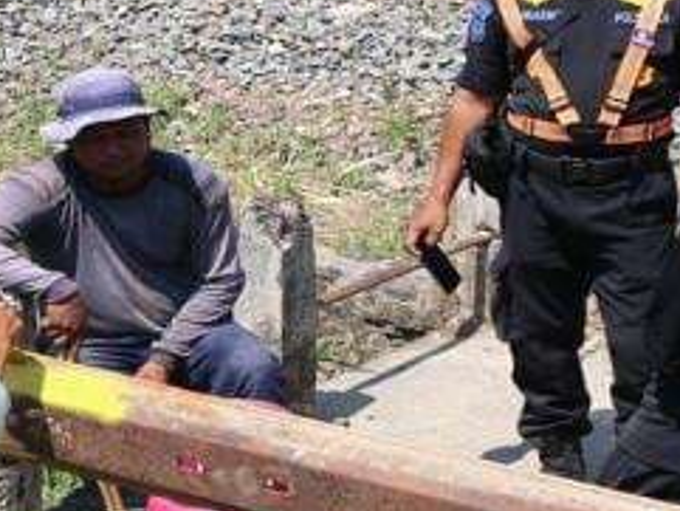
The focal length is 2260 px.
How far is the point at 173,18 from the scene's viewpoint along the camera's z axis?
1101 cm

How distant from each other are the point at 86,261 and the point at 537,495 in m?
2.18

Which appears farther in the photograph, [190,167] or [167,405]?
[190,167]

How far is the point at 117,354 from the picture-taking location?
5906 millimetres

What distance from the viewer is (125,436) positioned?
175 inches

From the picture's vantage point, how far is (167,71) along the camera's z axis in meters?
10.5

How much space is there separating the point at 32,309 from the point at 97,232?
1.23 ft

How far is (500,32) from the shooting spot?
19.2 feet

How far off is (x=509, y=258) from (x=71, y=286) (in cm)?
118

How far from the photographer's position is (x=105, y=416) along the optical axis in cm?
447

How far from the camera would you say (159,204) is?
229 inches

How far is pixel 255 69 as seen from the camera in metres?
10.4

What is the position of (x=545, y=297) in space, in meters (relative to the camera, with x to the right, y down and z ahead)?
(0.54, 0.11, 5.96)

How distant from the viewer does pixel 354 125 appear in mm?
9786

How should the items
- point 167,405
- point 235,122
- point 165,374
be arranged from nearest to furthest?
point 167,405 < point 165,374 < point 235,122

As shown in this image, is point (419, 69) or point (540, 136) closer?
point (540, 136)

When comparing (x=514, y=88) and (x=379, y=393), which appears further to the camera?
(x=379, y=393)

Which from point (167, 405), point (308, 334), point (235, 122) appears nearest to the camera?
point (167, 405)

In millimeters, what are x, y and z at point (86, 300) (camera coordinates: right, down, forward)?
(-662, 118, 5864)

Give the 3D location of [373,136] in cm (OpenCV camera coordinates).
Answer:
(14, -51, 968)

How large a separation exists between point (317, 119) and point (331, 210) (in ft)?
3.12

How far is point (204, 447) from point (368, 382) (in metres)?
3.18

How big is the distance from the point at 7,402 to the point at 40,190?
155 cm
